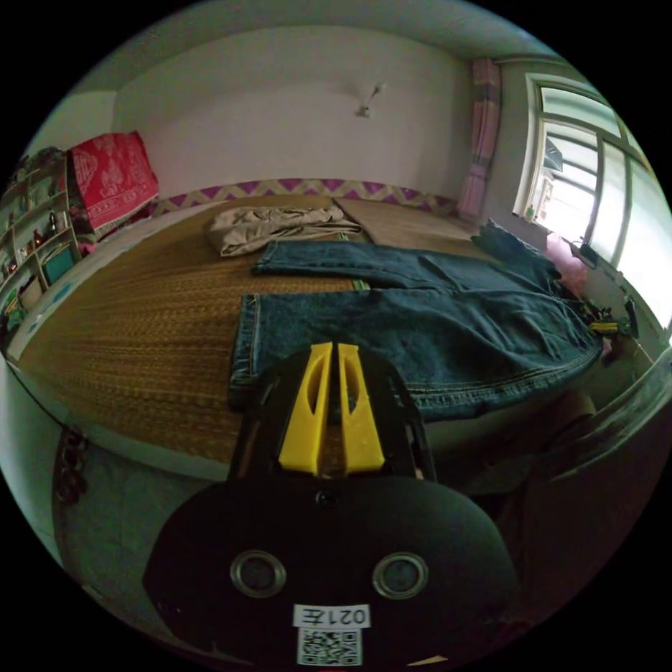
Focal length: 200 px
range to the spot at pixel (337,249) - 45.7 cm
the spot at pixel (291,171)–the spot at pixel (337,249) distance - 170.9 cm
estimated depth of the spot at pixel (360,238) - 57.4 cm
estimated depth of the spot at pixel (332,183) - 160.0 cm
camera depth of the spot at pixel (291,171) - 149.2 cm
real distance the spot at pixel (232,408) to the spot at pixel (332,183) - 207.4 cm
